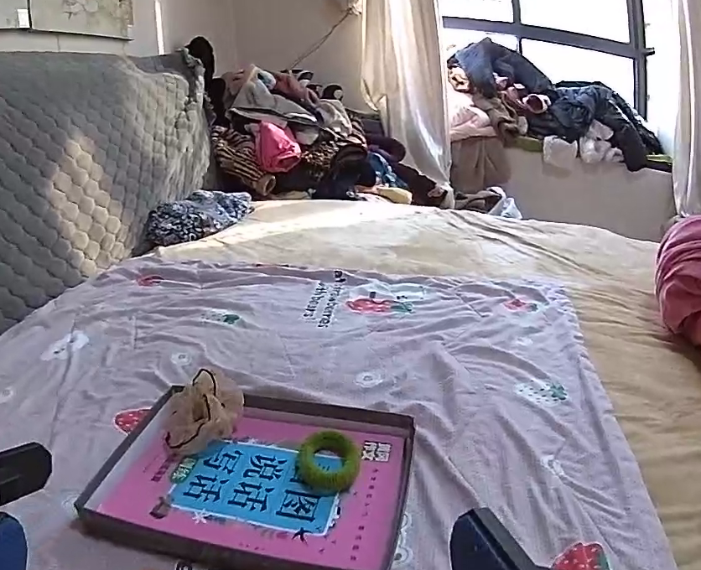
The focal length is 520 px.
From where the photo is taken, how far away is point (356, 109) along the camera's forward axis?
259.3 cm

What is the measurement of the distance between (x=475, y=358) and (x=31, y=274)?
88.8 centimetres

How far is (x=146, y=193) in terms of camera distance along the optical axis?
4.609ft

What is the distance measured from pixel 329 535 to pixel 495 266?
884 mm

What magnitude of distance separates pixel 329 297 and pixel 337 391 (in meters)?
0.32

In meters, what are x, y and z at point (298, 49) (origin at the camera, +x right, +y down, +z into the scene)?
(-0.222, -1.290, 2.603)

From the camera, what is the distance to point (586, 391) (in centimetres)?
65.0

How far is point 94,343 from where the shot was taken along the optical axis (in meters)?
0.75

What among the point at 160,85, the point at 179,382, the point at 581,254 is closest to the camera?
the point at 179,382

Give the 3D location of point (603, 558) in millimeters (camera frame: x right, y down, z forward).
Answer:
(249, 234, 388)

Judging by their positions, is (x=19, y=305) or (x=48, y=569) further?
(x=19, y=305)

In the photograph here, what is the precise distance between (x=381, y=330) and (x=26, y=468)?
26.91 inches

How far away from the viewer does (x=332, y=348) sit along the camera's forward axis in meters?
0.75

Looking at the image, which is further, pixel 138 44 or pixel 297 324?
pixel 138 44

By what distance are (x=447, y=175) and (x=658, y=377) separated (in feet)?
6.48

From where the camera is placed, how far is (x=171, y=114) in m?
1.60

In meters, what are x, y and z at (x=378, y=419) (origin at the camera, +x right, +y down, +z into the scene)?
(0.034, 0.151, 0.574)

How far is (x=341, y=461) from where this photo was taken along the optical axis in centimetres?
53.0

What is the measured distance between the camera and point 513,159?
8.950ft

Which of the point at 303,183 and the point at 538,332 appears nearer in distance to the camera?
the point at 538,332

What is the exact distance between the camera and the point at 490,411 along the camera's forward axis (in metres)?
0.61

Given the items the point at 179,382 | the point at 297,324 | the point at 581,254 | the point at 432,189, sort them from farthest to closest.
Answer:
the point at 432,189
the point at 581,254
the point at 297,324
the point at 179,382

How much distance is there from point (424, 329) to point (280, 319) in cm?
23.7
